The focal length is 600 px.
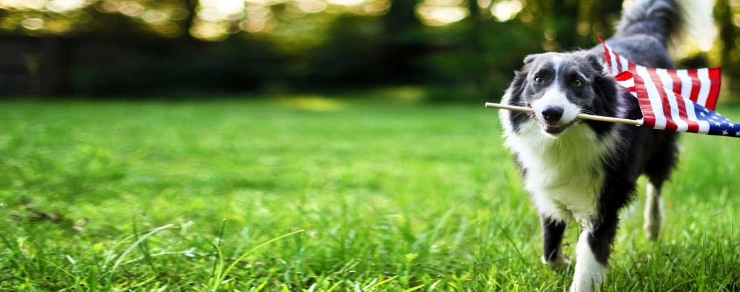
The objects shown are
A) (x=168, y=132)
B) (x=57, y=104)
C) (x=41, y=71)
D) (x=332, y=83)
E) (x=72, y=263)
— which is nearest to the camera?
(x=72, y=263)

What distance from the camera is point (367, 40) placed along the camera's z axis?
18.9 m

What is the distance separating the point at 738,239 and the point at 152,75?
53.4 feet

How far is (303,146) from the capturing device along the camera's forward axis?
6.80 meters

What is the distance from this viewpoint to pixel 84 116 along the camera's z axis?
9.82 metres

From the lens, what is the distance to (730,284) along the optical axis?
210cm

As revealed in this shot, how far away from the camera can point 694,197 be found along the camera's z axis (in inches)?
141

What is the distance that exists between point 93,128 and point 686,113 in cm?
746

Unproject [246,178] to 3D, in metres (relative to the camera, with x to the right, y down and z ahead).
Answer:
(-0.92, 0.24, 4.60)

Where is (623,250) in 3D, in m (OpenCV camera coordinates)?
(1.16, 0.48, 2.70)

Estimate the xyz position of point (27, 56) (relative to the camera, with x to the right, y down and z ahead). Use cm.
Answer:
(-831, -217, 1527)

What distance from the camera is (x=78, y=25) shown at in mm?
18166

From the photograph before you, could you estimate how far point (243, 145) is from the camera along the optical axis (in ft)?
22.0

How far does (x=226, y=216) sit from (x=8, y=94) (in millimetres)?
14458

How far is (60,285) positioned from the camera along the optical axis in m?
2.21

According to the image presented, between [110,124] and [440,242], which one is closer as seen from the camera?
[440,242]

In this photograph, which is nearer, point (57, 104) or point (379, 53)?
point (57, 104)

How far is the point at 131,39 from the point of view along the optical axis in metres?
17.1

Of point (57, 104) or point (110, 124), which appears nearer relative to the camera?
point (110, 124)

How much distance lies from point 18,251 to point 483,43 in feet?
45.5

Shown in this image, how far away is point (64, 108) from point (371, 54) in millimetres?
9833

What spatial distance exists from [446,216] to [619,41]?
128cm

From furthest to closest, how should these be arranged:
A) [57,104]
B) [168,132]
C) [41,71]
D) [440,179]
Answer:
[41,71] → [57,104] → [168,132] → [440,179]
